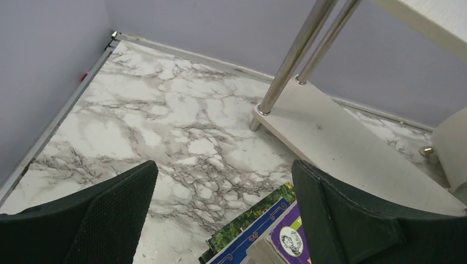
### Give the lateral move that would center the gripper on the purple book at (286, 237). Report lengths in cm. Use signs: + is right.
+4.7

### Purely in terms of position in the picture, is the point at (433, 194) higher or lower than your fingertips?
lower

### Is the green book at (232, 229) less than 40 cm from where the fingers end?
yes

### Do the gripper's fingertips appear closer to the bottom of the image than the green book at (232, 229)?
no

